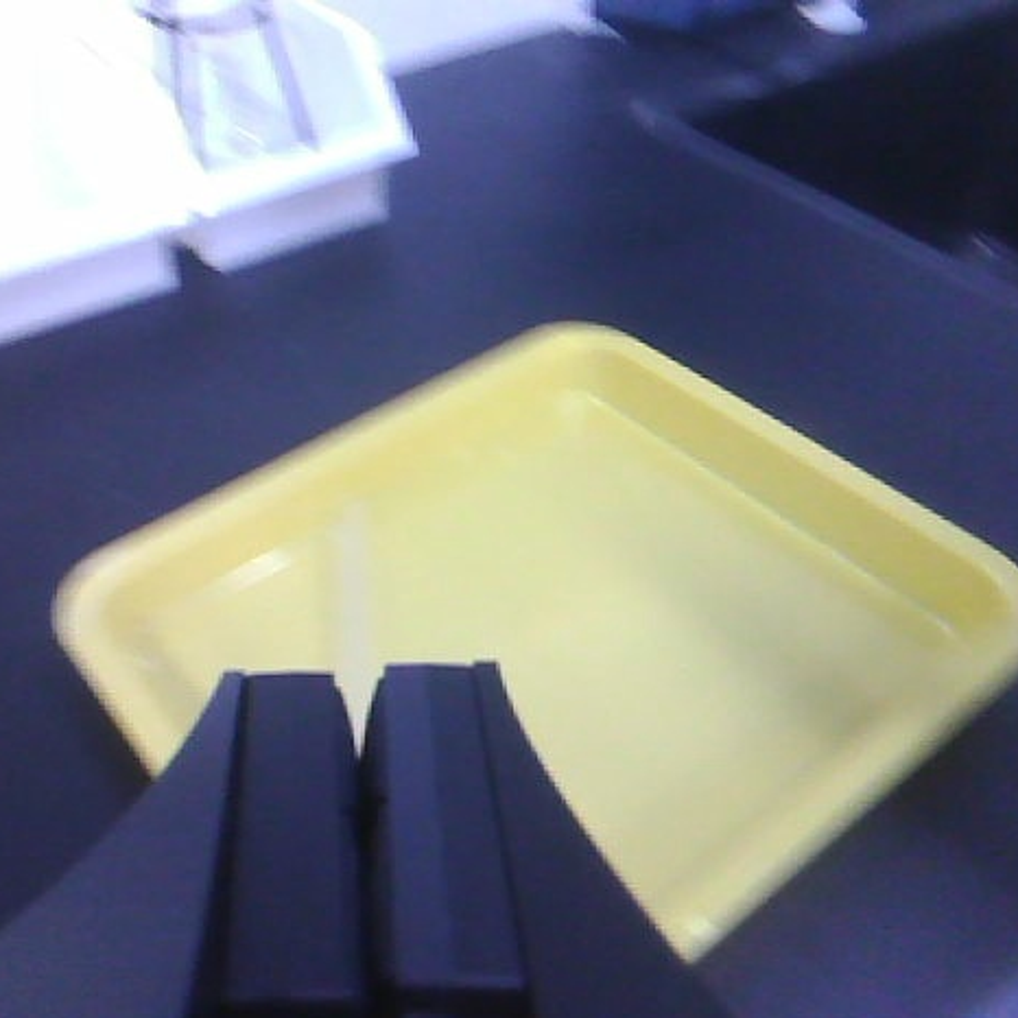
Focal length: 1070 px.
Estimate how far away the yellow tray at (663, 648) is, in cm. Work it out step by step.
Actual size ≈ 29.6 cm
Edge pixels: (215, 491), (936, 744)
Size in pixels = √((936 - 215)² + (744 - 491)²) = 764 px
Depth = focal length × actual size / size in pixels = 1070 × 29.6 / 764 = 41.5 cm
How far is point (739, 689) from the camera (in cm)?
42.3
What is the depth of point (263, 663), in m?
0.445
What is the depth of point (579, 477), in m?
0.519
